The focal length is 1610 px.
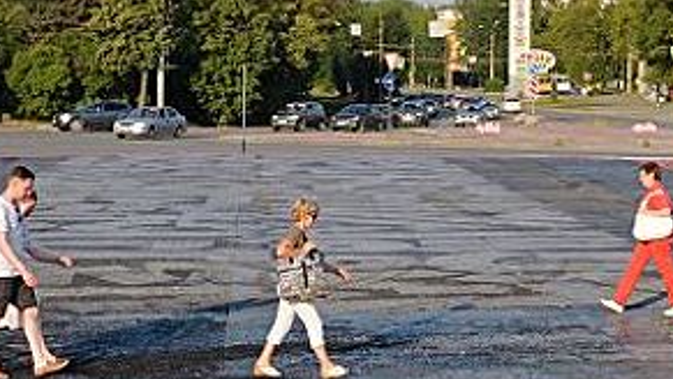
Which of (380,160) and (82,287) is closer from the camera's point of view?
(82,287)

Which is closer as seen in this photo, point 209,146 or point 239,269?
point 239,269

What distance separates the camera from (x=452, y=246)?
21572mm

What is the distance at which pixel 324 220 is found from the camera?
83.1 ft

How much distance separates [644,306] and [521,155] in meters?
32.1

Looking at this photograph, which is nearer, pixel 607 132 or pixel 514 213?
pixel 514 213

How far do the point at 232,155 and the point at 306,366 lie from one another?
33663 millimetres

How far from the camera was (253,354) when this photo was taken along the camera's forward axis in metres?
13.2

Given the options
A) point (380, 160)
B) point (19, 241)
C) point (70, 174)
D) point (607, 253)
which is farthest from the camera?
point (380, 160)

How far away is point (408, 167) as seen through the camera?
41.1 meters

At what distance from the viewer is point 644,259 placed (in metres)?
15.4

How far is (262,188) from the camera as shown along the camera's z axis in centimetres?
3225

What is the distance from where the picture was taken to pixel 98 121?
72193 millimetres

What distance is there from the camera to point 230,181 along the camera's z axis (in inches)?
1353

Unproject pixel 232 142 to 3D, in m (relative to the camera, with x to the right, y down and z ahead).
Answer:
(-3.72, -1.69, 57.93)

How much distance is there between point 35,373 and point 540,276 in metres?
7.60

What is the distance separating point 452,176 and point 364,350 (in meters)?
23.9

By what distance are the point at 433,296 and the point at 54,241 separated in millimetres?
7316

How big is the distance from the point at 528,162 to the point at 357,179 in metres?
8.41

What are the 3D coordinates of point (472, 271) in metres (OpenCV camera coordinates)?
(1.59, 0.96, 18.72)

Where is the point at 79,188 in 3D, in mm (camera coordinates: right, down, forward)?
(-5136, -19, 32495)

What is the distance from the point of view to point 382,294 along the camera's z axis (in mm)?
16838

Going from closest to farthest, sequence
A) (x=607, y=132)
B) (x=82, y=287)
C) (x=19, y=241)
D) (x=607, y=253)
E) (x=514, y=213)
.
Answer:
(x=19, y=241)
(x=82, y=287)
(x=607, y=253)
(x=514, y=213)
(x=607, y=132)
